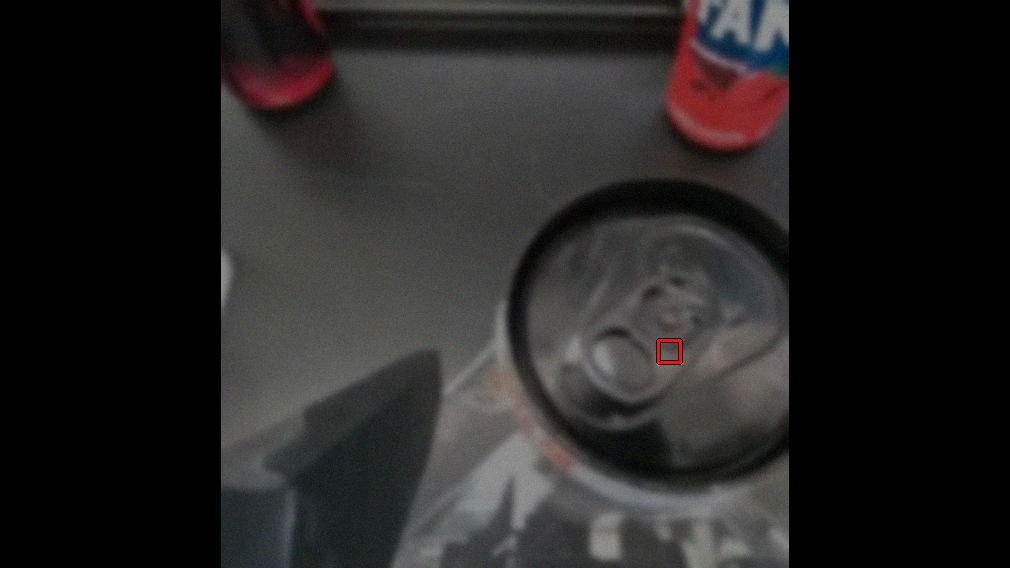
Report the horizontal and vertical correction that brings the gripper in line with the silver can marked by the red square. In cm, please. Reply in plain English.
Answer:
You'd go 0.6 centimetres to the right and 1.9 centimetres up.
